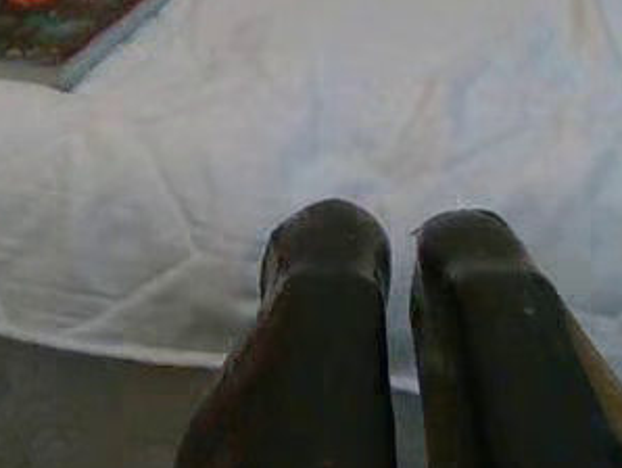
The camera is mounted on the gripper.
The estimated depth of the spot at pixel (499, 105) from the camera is 489 millimeters.
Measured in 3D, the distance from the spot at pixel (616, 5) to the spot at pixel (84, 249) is 398 millimeters.
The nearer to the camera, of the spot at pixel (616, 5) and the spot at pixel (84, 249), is the spot at pixel (84, 249).
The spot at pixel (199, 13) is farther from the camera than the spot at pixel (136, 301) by 146 millimeters.
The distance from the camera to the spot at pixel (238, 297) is 451 millimeters.
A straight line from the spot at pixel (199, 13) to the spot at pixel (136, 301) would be 246 millimeters long.
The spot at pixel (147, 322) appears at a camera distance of 467 millimeters.
